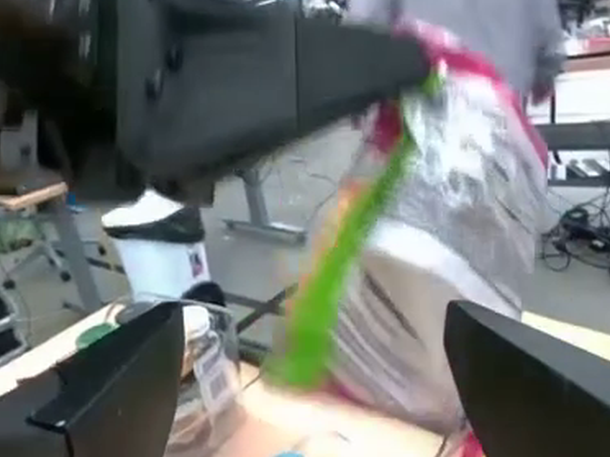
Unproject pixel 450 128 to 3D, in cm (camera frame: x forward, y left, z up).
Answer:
(13.7, -3.6, 2.5)

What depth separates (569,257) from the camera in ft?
8.092

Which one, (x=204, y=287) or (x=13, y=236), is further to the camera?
(x=13, y=236)

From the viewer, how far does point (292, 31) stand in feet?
0.443

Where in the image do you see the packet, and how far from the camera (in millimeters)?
[440, 261], 125 millimeters

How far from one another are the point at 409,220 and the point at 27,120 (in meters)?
0.095

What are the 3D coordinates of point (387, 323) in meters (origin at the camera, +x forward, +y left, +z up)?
(0.132, -0.020, -0.023)

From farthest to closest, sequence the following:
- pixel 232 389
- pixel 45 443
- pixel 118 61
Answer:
pixel 232 389 > pixel 118 61 > pixel 45 443

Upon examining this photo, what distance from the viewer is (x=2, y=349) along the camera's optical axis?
2.025 meters

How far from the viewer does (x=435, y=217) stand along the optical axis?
0.420ft

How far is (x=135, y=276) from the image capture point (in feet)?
7.241

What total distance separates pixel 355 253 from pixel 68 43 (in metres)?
0.079

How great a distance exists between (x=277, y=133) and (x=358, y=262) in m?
0.037

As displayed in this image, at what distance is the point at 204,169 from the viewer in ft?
0.446

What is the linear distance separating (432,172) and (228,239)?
10.709ft

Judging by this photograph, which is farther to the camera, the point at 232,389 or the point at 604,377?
the point at 232,389

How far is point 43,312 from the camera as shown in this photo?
2714mm

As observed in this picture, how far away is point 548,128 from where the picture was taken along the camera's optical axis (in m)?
2.513
